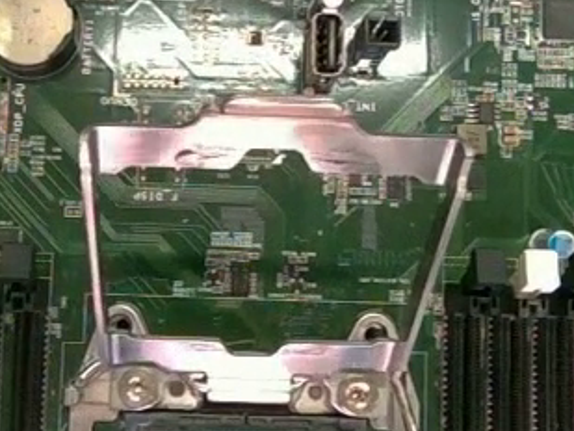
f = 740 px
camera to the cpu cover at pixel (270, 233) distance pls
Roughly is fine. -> 16 centimetres.
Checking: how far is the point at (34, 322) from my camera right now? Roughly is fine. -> 15 centimetres.
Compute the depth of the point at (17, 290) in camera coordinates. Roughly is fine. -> 14 centimetres.
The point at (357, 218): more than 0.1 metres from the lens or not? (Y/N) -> Y.
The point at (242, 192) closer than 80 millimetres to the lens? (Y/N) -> N.
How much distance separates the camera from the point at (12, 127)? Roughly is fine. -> 16 centimetres.
